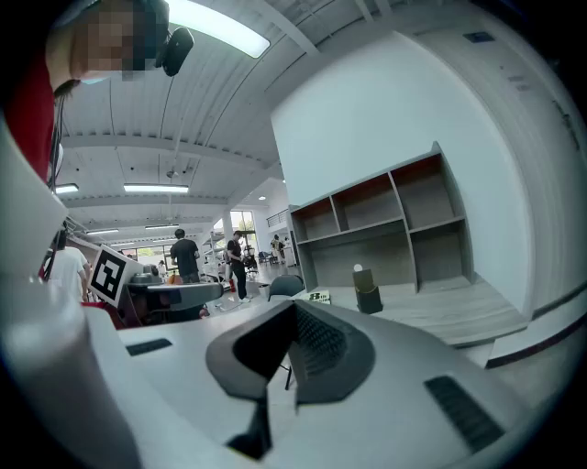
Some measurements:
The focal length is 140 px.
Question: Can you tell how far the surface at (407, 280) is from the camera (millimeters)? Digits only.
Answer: 569

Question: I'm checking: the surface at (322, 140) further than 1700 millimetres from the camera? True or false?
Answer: false

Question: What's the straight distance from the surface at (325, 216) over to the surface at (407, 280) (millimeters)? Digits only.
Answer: 598

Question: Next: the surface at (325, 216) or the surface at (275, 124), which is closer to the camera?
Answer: surface at (325, 216)

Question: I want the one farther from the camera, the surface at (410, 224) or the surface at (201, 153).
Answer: surface at (201, 153)

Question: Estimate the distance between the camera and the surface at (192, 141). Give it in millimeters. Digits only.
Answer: 1598

